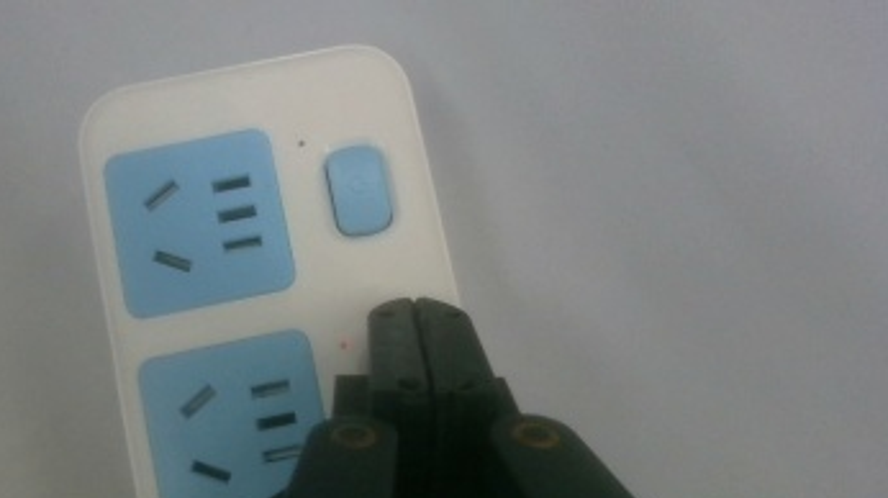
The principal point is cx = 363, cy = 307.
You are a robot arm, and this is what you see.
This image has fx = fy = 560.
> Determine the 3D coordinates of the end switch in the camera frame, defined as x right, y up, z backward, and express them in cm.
-0.1, 2.3, -11.2
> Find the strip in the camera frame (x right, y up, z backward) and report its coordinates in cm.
-3.2, 3.7, -11.4
